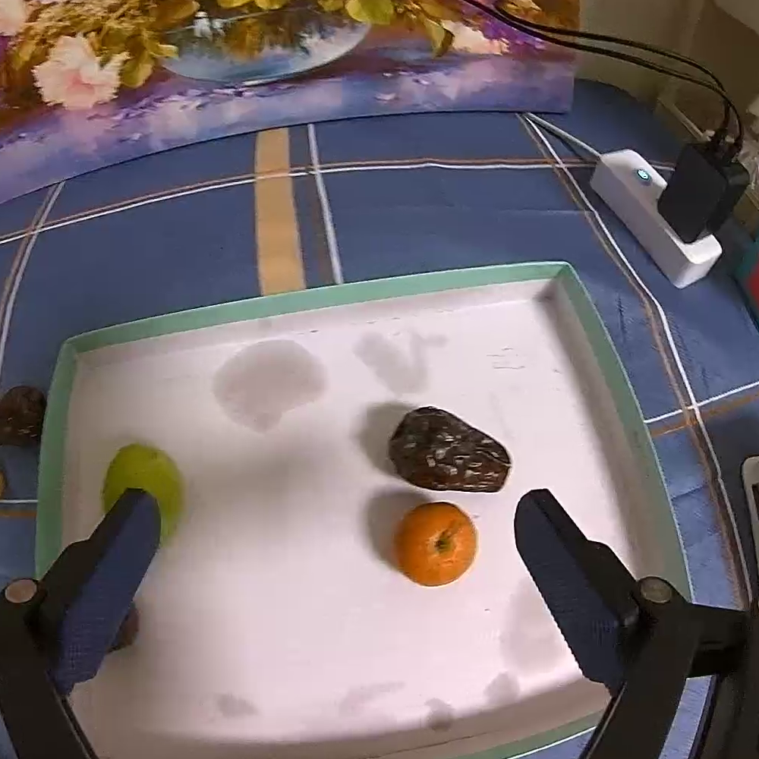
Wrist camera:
the dark wrinkled fruit at pixel 435,451 distance to camera: 7 inches
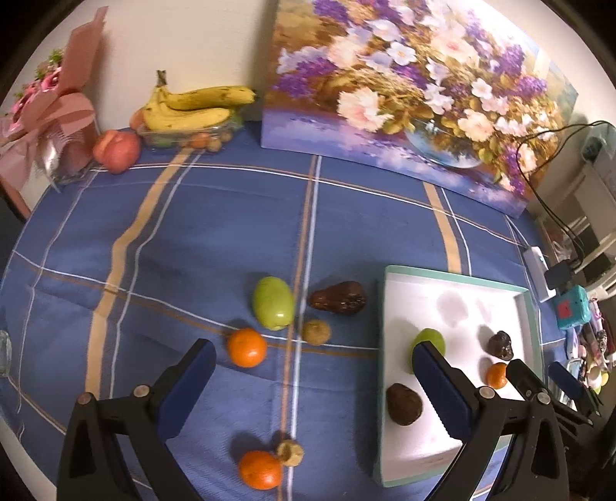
the orange at pixel 246,347 distance to camera: 7 inches
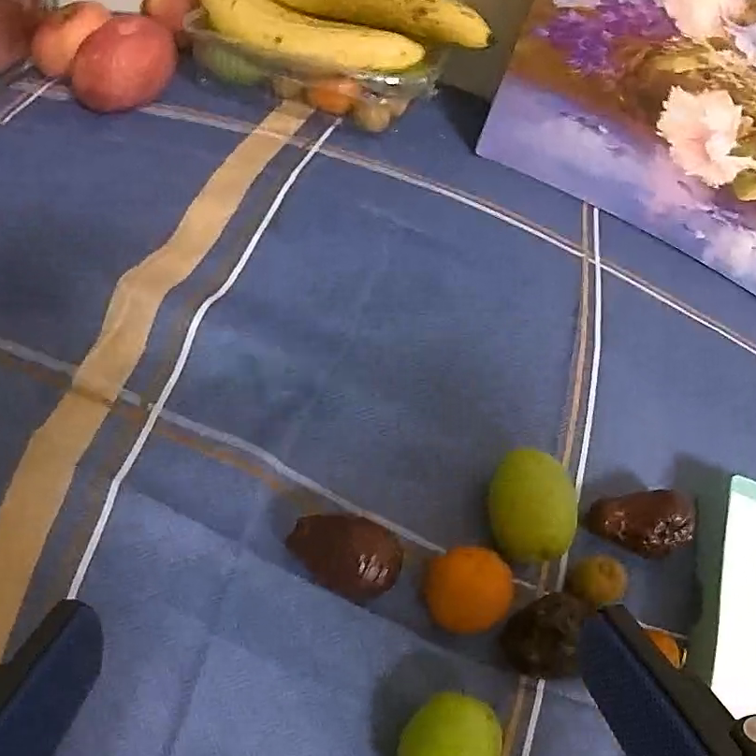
the dark brown wrinkled fruit at pixel 350,556 distance to camera: 8 inches
